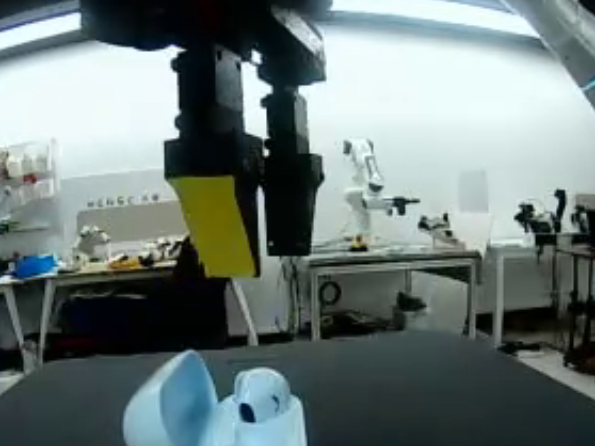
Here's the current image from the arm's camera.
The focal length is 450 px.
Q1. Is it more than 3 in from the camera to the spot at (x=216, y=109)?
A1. Yep.

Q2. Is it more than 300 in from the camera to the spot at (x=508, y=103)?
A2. Nope.

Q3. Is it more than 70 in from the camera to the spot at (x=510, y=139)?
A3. Yep.

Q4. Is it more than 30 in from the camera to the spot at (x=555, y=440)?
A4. Nope.

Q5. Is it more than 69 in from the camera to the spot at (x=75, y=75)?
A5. Yep.

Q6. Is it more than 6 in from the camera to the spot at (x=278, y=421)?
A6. Nope.

